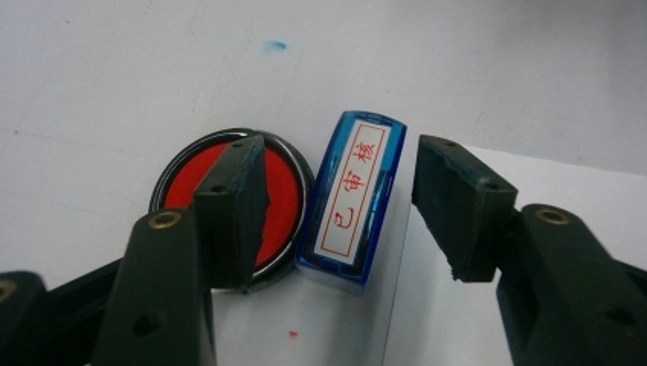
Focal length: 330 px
* **Euclidean the surface at <124, 17>–the surface at <301, 165> (cm):** 14.7
* **closest to lens, the surface at <467, 212> or the surface at <167, 112>:** surface at <467, 212>
* **farther from lens, the surface at <524, 200> or the surface at <124, 17>:** surface at <124, 17>
